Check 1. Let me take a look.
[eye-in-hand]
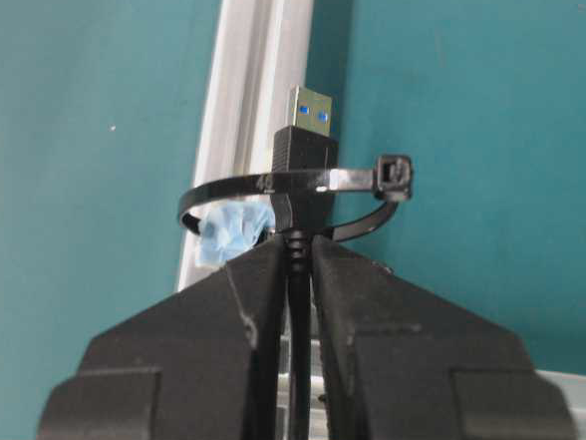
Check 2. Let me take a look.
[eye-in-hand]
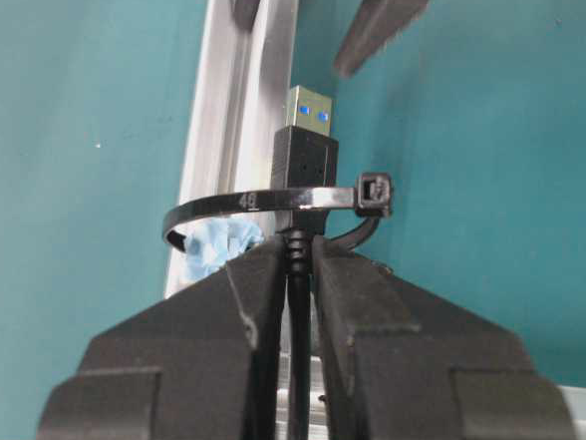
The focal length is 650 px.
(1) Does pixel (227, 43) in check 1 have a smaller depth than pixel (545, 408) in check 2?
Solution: No
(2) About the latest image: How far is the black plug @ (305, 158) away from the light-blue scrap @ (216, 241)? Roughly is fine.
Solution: 4 cm
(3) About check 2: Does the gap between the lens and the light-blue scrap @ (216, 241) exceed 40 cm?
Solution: No
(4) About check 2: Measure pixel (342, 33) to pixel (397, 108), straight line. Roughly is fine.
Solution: 4 cm
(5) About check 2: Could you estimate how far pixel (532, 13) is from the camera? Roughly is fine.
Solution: 28 cm
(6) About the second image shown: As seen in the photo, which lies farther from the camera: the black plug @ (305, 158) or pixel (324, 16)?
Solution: Pixel (324, 16)
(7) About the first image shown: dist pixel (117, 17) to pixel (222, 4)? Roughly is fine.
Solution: 5 cm
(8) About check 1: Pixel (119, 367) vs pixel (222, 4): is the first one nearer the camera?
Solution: Yes
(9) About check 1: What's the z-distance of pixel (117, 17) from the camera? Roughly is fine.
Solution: 23 cm
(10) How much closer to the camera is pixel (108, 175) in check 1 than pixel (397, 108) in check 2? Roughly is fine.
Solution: 4 cm
